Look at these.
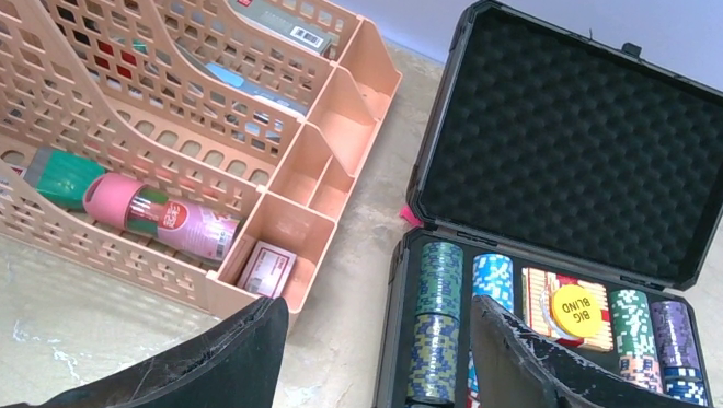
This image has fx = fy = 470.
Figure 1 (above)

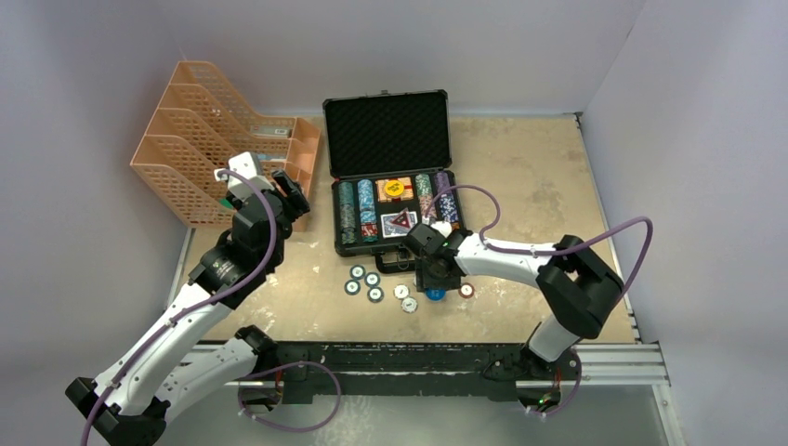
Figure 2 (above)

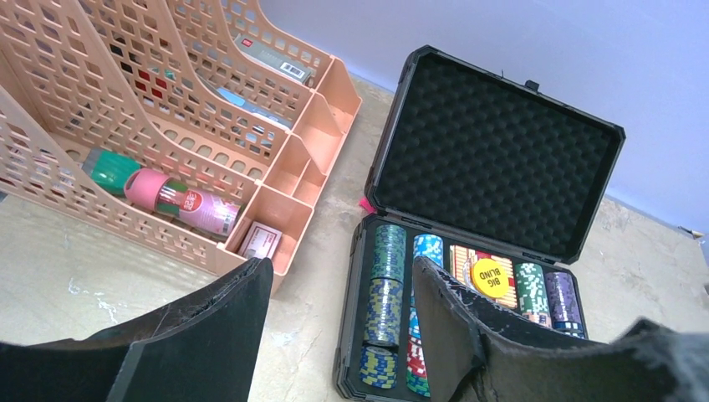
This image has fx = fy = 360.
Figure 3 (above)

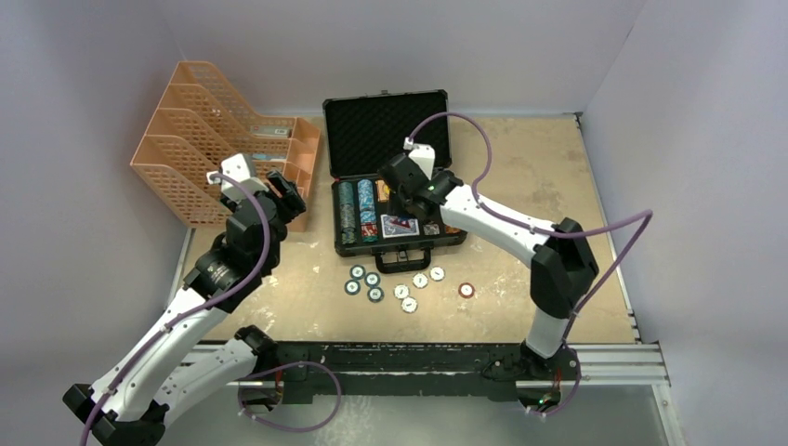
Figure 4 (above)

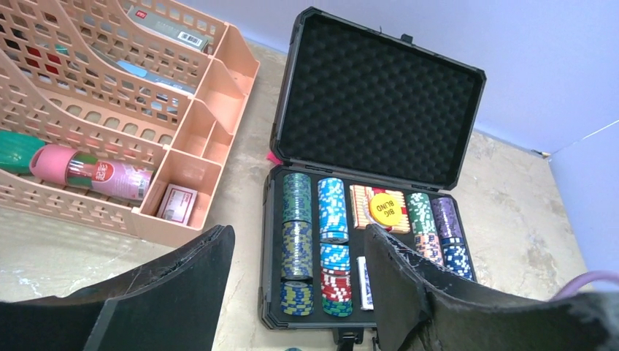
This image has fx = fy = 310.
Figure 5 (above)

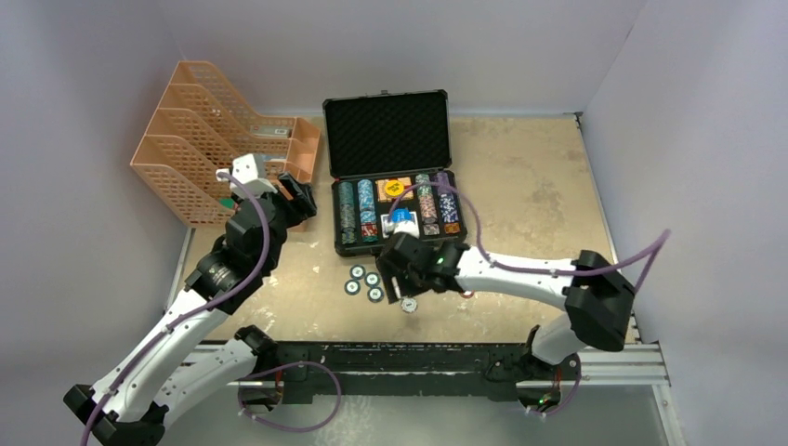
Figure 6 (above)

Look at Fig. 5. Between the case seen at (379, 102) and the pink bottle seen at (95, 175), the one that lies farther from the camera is the case.
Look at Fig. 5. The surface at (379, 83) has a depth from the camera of 0.483 m.
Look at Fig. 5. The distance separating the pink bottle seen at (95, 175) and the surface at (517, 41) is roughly 0.723 m.
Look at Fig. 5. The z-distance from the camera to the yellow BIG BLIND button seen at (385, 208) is 0.445 m.
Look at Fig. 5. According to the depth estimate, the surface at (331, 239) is 0.409 m from the camera.
